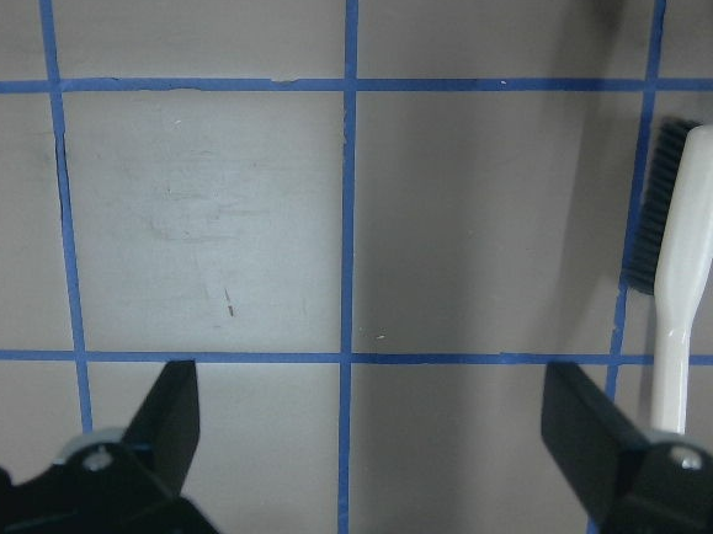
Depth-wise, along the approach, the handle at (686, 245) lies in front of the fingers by 28.0 cm.
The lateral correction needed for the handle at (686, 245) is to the right.
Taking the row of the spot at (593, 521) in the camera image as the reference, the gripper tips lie above it.
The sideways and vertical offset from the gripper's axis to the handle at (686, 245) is 25.1 cm to the right and 2.4 cm down.
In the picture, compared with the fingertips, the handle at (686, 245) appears higher.
